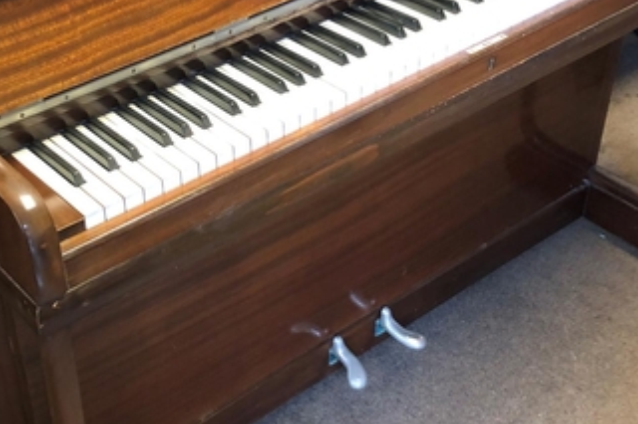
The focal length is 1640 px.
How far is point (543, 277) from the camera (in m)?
2.90
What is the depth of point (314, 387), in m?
2.65
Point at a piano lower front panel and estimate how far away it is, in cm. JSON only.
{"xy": [316, 277], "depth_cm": 252.4}
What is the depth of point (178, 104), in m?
2.01
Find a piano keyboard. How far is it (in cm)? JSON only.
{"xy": [371, 42], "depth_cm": 213.7}
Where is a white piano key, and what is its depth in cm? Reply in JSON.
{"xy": [148, 152], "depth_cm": 193.9}
